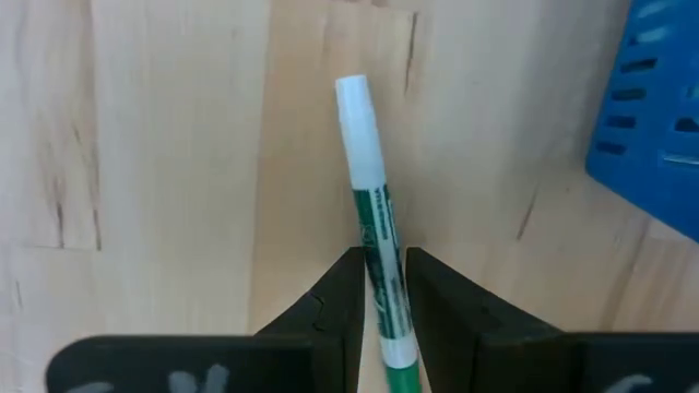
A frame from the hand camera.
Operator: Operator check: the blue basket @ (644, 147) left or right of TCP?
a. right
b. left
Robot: a
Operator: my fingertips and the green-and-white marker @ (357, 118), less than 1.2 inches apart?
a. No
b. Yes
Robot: a
